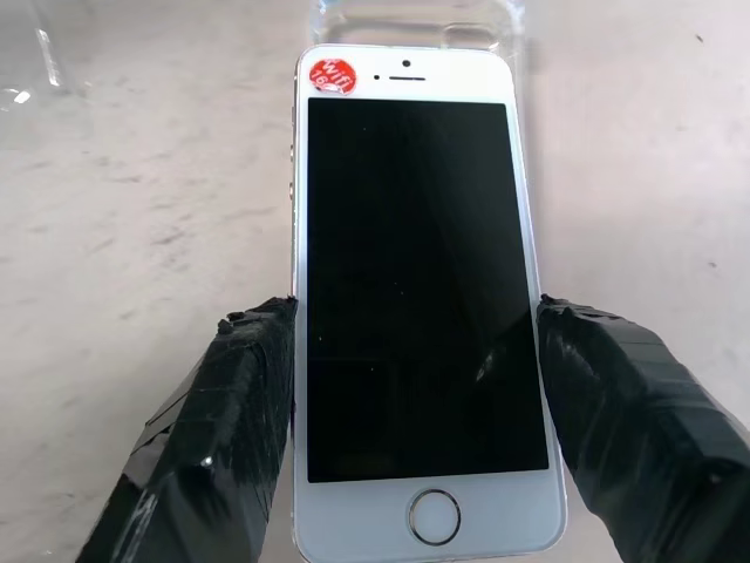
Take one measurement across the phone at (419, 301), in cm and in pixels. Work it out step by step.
Physical span ≈ 5.4 cm
Edges: (299, 303), (539, 301)
Span in the image = sqrt((539 - 299)^2 + (303 - 301)^2) = 240 px
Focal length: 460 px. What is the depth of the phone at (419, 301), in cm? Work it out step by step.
Depth = focal length * physical span / span in the image = 460 * 5.4 / 240 = 10.3 cm
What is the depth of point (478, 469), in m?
0.092
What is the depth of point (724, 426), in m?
0.056
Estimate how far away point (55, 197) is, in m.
0.115
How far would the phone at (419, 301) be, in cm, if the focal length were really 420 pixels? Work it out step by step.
Depth = focal length * physical span / span in the image = 420 * 5.4 / 240 = 9.4 cm
